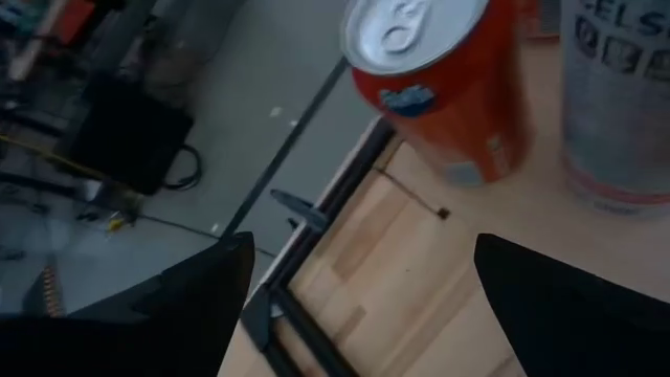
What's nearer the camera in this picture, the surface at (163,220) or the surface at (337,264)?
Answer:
surface at (337,264)
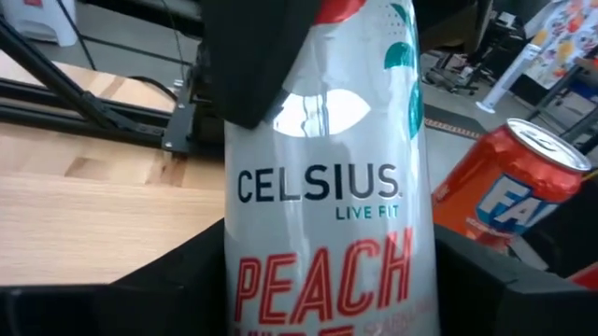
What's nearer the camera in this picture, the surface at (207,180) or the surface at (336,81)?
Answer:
surface at (336,81)
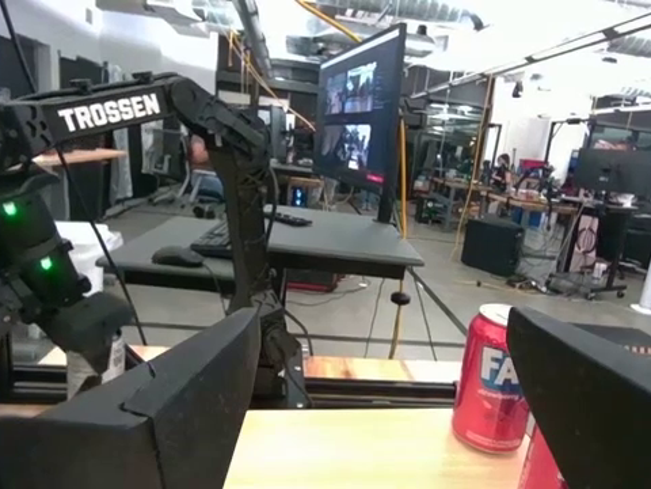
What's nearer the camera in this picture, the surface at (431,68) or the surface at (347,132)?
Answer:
surface at (347,132)
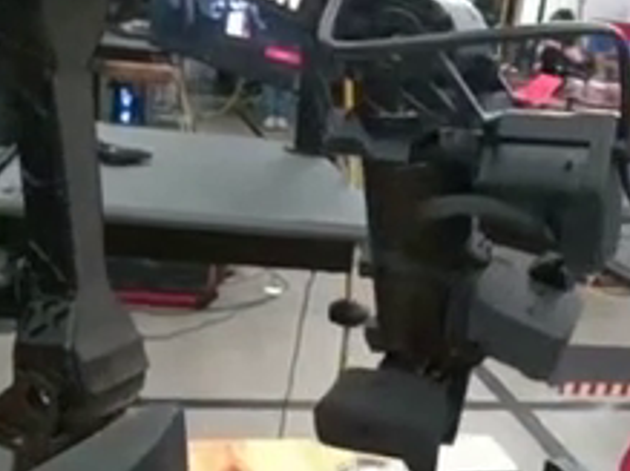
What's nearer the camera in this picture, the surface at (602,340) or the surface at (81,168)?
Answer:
surface at (81,168)
